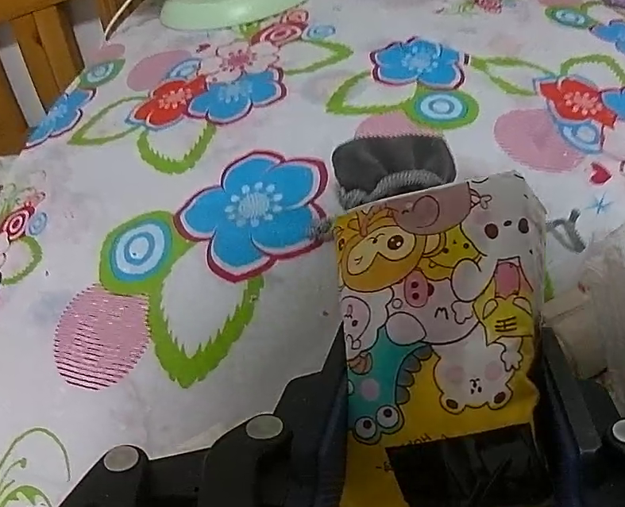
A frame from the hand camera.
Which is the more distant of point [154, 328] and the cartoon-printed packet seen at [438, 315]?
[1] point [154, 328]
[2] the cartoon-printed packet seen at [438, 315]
1
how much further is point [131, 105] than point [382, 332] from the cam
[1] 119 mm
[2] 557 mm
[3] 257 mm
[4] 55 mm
3
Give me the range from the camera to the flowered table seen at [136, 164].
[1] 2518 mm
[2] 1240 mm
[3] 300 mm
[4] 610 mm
3
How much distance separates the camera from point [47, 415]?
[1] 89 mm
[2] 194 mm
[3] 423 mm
2
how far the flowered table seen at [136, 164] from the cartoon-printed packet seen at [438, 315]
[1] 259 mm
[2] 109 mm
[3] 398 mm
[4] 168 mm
1
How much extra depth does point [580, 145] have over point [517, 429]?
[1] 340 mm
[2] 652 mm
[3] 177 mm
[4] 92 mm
3
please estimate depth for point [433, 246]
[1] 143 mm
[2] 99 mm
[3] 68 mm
2
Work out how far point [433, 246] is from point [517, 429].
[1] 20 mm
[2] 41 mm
2
